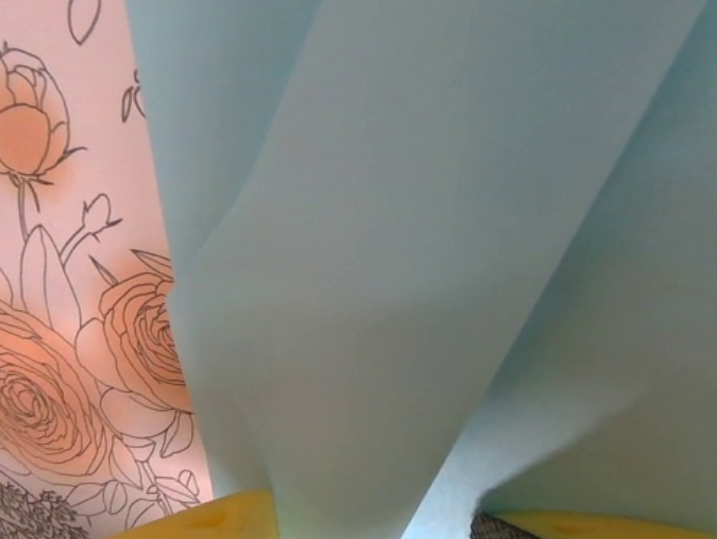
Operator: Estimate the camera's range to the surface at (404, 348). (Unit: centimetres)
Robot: 7.6 centimetres
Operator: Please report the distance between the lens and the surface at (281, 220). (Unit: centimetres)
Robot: 7.6 centimetres
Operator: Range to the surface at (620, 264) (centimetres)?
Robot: 6.4 centimetres
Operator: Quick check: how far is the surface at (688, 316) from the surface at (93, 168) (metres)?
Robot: 0.083 metres
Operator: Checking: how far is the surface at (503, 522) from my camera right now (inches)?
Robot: 3.1 inches
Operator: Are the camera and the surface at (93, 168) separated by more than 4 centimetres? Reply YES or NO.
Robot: YES
